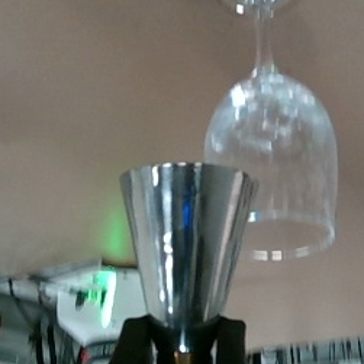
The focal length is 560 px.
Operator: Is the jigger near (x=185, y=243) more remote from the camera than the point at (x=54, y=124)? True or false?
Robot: false
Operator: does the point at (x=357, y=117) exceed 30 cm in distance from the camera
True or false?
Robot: true
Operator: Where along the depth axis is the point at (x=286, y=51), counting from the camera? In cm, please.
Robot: Depth: 45.7 cm.
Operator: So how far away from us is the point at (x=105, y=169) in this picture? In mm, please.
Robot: 641 mm or so.
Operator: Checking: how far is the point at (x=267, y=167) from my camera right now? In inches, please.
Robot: Maybe 12.0 in.
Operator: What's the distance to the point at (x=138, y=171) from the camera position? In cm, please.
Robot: About 15.1 cm from the camera.
